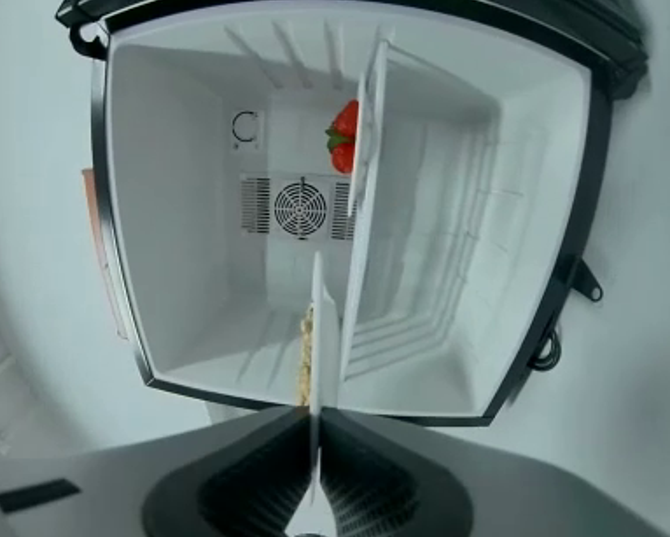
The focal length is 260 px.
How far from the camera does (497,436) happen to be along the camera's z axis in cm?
31.1

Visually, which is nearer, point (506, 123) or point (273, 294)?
point (506, 123)

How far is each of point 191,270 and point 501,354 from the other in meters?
0.41

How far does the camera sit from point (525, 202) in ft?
0.80

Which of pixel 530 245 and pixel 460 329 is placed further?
pixel 460 329

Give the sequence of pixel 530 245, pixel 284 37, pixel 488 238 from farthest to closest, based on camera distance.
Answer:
pixel 488 238, pixel 530 245, pixel 284 37

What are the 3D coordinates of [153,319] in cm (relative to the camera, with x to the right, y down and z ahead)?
(-21.5, 5.9, 26.9)

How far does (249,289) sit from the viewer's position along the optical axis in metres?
0.46

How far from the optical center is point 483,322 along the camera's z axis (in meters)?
0.30

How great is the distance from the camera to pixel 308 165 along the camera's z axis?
1.259 ft

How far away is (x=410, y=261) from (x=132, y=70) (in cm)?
44.1

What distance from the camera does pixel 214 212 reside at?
0.39 m

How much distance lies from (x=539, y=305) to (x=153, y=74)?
0.45 metres

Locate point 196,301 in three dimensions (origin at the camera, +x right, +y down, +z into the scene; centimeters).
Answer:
(-20.3, 4.8, 35.7)

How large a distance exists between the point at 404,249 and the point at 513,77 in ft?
0.92

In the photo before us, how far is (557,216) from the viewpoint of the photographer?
199 millimetres

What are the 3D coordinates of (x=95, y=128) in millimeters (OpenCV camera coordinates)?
(-220, -135, 177)

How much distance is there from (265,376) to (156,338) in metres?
0.14

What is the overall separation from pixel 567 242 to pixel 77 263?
4.031ft

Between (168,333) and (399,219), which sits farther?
(399,219)

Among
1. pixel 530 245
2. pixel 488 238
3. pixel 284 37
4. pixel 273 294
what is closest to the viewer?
pixel 284 37

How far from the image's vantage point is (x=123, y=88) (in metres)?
0.18

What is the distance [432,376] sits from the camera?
0.33 metres
